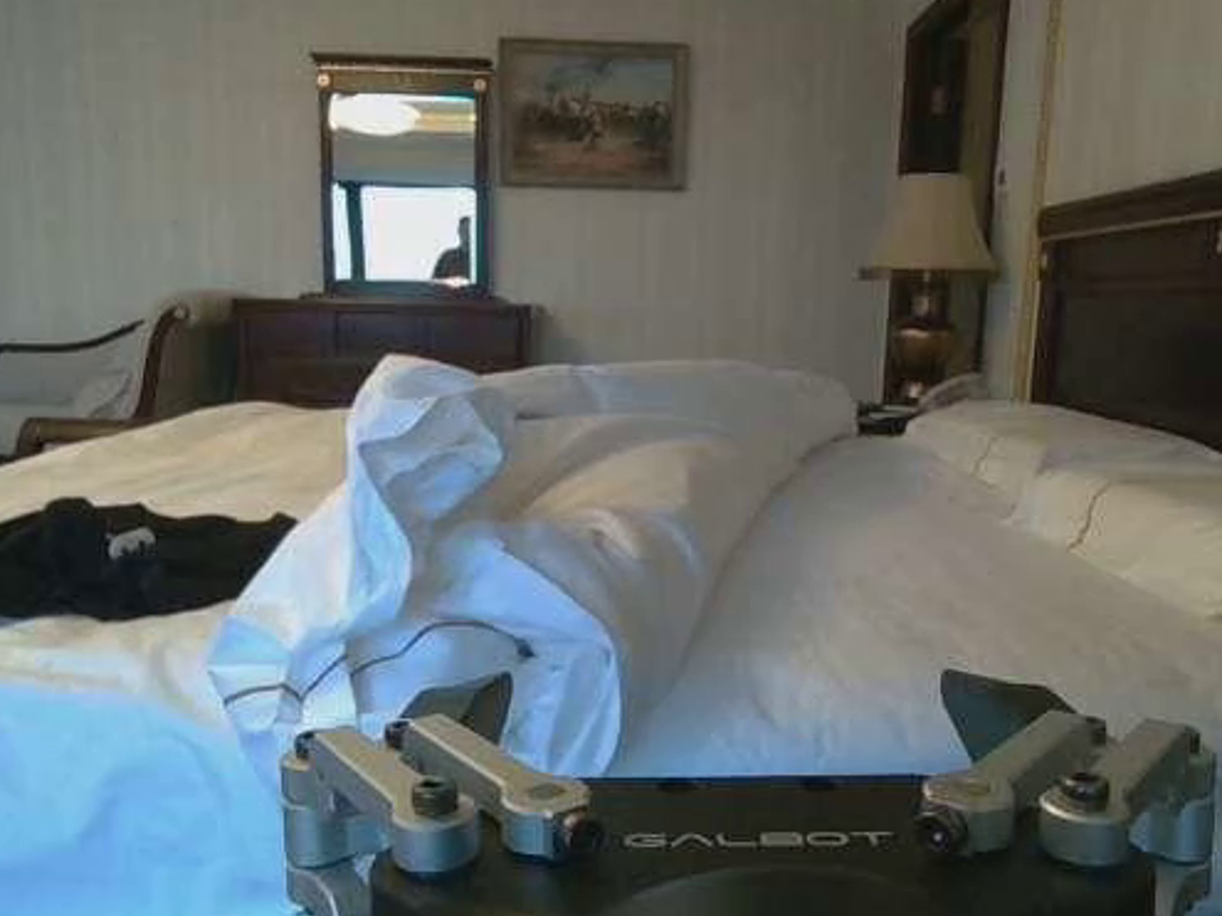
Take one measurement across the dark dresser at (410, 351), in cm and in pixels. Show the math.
Real size ≈ 113.7 cm
Edges: (235, 351), (527, 351)
Size in pixels = 527 - 235 = 292 px
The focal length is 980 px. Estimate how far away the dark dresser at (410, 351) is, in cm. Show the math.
Depth = focal length · real size / size in pixels = 980 · 113.7 / 292 = 381.6 cm
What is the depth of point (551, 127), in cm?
416.0
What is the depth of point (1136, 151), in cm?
223.9
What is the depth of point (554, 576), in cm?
74.3
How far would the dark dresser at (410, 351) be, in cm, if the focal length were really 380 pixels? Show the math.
Depth = focal length · real size / size in pixels = 380 · 113.7 / 292 = 148.0 cm
